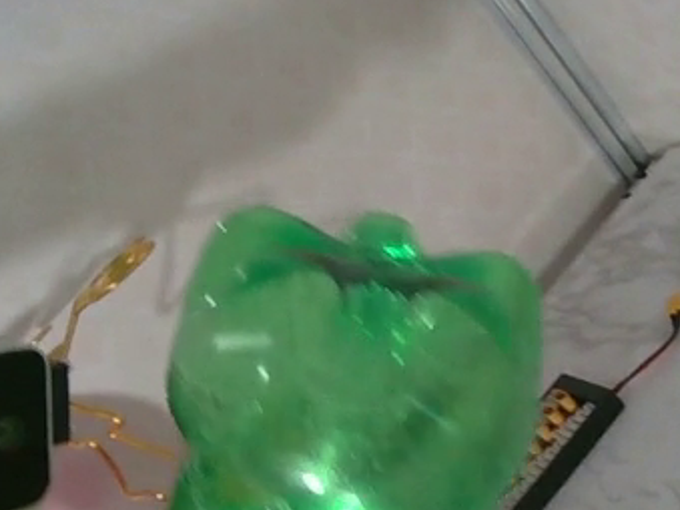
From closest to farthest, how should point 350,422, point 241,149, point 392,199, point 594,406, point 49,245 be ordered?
point 350,422 → point 594,406 → point 49,245 → point 241,149 → point 392,199

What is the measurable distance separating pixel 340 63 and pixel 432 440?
2.203ft

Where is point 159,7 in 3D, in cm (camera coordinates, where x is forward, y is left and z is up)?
(70.2, 14.6, 20.2)

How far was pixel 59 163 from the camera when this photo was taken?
681 mm

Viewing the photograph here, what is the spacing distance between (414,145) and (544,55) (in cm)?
16.6

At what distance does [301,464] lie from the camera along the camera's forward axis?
113 mm

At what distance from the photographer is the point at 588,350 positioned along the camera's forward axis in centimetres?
61.9

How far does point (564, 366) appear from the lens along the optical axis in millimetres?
629

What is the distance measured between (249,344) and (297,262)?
0.015 metres

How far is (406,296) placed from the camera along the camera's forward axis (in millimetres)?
118

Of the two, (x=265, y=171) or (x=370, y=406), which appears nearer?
(x=370, y=406)

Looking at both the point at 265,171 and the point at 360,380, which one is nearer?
the point at 360,380

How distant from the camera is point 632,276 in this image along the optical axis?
653 millimetres

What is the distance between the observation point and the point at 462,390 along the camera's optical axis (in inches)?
4.51

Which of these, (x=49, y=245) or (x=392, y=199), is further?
(x=392, y=199)

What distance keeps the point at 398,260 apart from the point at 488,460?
3.5cm

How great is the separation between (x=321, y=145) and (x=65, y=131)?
216 mm

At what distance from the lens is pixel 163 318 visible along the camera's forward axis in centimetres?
71.4

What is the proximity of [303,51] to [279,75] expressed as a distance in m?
0.032

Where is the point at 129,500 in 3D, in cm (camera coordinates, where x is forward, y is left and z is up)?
(69.4, 18.2, -21.4)

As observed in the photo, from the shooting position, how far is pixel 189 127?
71.4cm

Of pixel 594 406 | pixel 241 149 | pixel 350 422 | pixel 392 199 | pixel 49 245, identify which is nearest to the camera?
pixel 350 422

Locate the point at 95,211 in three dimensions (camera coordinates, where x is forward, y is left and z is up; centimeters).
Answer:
(69.2, 20.0, 3.3)
